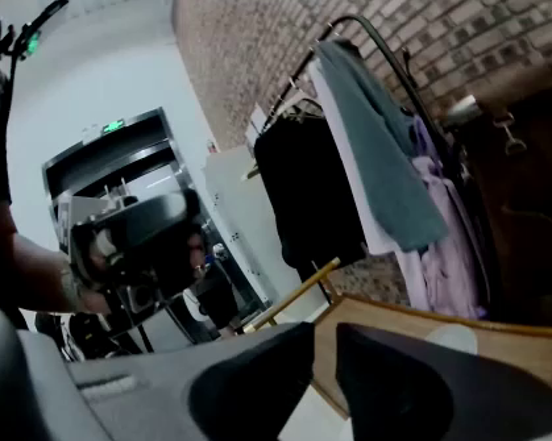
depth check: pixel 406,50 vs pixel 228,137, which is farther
Pixel 228,137 is deeper.
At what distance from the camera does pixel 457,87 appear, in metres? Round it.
Around 0.40 metres.
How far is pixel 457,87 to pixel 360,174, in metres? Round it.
About 0.51 metres apart.
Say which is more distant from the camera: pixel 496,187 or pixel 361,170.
Pixel 361,170 is further.
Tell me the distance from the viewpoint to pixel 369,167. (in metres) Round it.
I'd say 0.36 metres.
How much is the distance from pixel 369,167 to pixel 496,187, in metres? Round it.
Estimated: 0.24 metres.
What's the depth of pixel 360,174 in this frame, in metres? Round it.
Looks like 0.39 metres.
